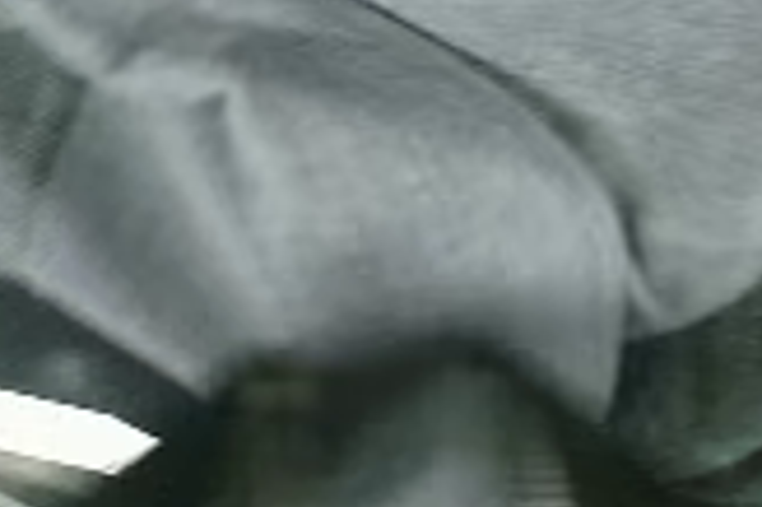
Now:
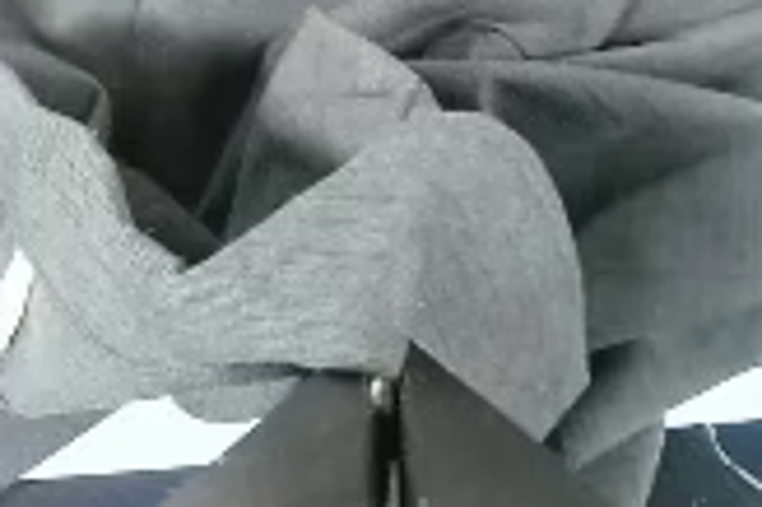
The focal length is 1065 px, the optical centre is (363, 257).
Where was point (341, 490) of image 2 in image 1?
on the gripper
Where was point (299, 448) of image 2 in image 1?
on the gripper
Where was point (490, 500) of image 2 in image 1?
on the gripper
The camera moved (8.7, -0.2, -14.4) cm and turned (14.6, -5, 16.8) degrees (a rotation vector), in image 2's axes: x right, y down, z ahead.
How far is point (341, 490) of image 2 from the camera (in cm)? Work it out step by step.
Same point in image 1: it moves with the camera, so can't triangulate
Depth: about 11.5 cm
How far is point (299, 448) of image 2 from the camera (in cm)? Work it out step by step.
Same point in image 1: it moves with the camera, so can't triangulate
Depth: about 12.5 cm
